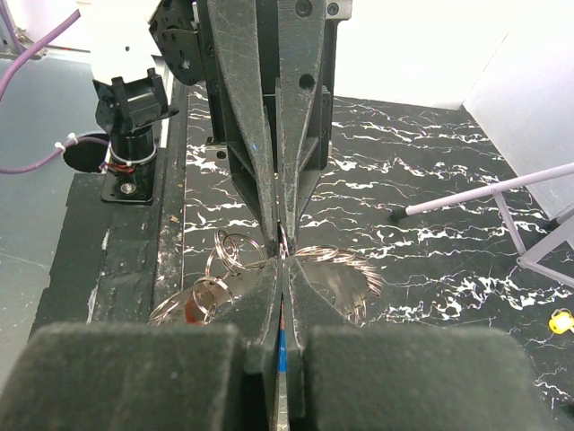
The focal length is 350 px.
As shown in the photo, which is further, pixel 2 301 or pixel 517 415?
pixel 2 301

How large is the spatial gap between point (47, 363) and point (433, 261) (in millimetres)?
586

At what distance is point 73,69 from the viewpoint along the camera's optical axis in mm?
667

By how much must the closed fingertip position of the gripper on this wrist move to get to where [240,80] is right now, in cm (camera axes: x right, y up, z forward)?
(-2.0, 8.4, 1.3)

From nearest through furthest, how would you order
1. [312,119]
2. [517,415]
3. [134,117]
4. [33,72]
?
[517,415], [312,119], [134,117], [33,72]

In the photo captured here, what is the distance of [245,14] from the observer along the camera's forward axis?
0.520ft

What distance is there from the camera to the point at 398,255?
550 mm

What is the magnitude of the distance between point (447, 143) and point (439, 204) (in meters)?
0.315

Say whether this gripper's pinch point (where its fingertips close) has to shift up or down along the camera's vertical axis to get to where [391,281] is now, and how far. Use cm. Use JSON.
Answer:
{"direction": "down", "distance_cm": 7.1}

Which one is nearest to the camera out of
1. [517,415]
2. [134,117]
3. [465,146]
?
[517,415]

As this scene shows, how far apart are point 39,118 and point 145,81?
0.834 feet

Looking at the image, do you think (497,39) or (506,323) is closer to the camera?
(506,323)

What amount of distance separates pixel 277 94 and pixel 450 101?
0.918m

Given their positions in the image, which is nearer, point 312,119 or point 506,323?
point 312,119

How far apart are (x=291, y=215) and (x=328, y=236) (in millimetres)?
390

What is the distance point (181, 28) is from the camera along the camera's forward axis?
0.277m

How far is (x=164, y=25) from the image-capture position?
0.943 ft

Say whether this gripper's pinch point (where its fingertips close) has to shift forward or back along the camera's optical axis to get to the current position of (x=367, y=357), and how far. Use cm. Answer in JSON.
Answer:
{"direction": "back", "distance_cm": 11.8}

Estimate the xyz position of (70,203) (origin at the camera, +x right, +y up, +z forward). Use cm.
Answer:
(-29.9, 2.2, 48.0)

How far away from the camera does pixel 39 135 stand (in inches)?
21.48

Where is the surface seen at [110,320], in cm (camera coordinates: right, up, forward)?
(-20.2, -11.5, 39.8)

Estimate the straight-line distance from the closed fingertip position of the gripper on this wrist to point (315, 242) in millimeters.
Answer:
383

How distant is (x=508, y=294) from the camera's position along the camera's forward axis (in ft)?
1.796

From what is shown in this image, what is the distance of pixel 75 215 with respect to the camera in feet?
1.543

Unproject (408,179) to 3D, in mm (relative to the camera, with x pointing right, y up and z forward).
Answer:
(233, 77, 675)

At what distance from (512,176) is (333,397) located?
88.8cm

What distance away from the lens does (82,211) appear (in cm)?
47.6
